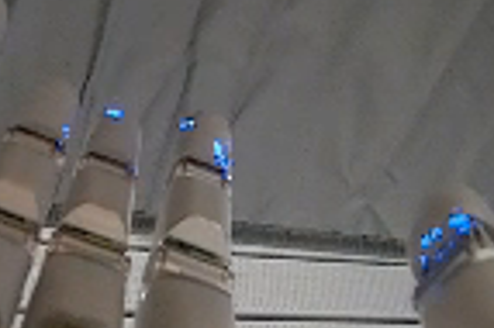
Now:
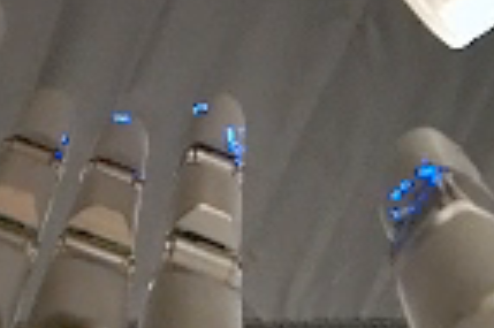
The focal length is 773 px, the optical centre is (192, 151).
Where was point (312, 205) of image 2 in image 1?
[456, 130]
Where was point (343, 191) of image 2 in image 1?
[488, 119]
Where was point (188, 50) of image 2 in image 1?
out of view
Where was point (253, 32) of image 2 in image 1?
out of view
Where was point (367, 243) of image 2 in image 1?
out of view
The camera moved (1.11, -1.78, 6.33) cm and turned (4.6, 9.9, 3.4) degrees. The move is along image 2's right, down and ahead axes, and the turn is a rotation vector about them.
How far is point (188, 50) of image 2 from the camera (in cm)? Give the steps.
In image 1: out of view, so can't triangulate
Depth ≈ 70.2 cm
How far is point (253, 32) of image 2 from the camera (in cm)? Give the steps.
In image 1: out of view, so can't triangulate
Depth ≈ 72.2 cm
